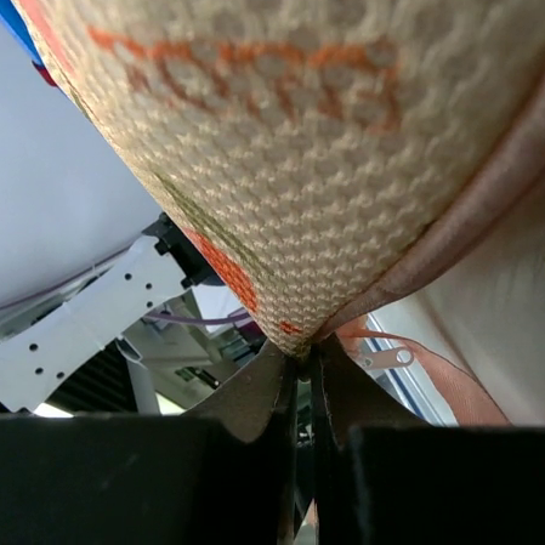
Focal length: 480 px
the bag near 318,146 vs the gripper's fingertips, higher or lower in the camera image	higher
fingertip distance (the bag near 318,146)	9.4 cm
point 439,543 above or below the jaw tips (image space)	below
